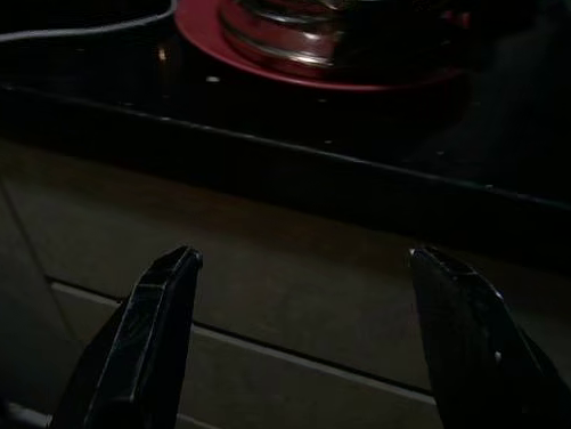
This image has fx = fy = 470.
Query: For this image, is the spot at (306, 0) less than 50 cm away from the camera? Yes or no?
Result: Yes
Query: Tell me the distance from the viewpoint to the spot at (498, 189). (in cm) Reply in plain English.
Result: The distance from the camera to the spot at (498, 189) is 21.9 cm.
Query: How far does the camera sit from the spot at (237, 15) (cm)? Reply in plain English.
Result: From where the picture was taken, the spot at (237, 15) is about 27.3 cm away.
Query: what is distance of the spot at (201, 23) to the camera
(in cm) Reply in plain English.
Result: The camera is separated from the spot at (201, 23) by 30.3 cm.
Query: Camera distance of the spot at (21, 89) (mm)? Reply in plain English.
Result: The spot at (21, 89) has a depth from the camera of 266 mm.
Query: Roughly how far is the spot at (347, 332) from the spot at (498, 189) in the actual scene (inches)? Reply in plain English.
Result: The 3D distance between the spot at (347, 332) and the spot at (498, 189) comes to 7.4 in.
